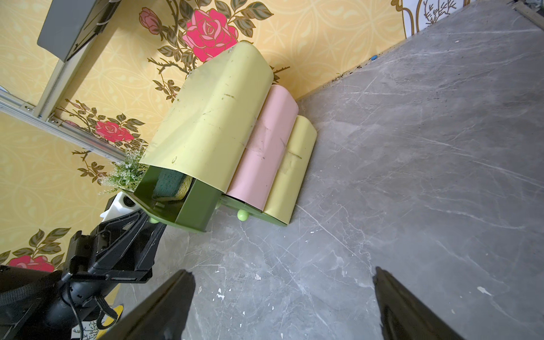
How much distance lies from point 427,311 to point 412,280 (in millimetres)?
217

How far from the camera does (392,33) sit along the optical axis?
42.1 cm

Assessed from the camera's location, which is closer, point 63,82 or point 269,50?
point 269,50

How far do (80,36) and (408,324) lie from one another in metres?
0.518

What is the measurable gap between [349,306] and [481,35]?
45.8 cm

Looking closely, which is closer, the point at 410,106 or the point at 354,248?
the point at 354,248

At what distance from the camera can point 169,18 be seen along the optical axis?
417 mm

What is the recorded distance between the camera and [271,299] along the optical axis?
0.325 meters

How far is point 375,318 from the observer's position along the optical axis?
23.8 centimetres

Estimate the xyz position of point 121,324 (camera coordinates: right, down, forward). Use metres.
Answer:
(-0.052, 0.047, 0.063)

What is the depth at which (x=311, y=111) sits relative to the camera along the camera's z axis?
1.575 feet

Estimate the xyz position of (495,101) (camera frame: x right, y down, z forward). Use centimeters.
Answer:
(30.4, -9.1, 26.6)

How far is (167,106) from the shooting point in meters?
0.603

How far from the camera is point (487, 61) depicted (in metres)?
0.296

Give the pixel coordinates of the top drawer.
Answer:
(194, 211)

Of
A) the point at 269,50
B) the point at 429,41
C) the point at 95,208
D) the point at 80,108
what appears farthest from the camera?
the point at 95,208

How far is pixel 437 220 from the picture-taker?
0.246 meters

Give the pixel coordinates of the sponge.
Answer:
[170, 186]

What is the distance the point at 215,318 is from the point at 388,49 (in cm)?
64.5
